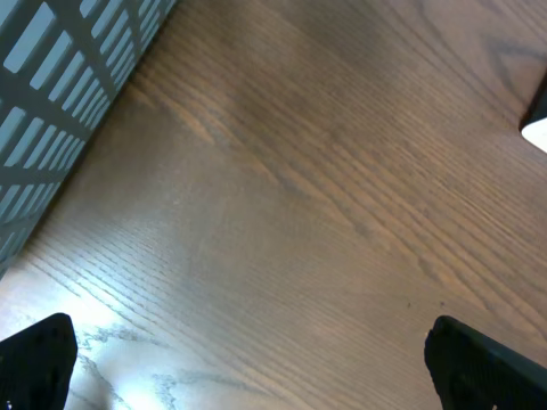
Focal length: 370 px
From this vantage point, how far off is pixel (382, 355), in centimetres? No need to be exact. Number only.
39
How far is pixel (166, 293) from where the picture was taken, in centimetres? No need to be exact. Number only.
34
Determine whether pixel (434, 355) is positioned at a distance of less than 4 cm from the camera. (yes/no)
no
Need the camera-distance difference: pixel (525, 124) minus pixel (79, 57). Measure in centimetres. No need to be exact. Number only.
25
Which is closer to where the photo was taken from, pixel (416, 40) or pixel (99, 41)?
pixel (99, 41)
